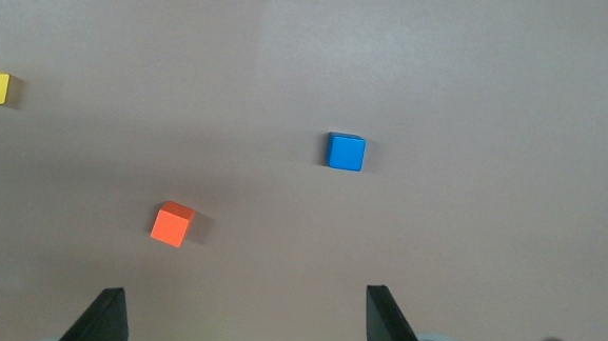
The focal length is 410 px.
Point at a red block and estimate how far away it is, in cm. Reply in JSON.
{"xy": [173, 219], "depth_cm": 63.7}
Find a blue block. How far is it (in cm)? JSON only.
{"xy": [345, 147], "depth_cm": 61.4}
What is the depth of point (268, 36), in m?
0.636
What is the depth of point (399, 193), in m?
0.672
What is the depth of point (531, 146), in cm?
65.5
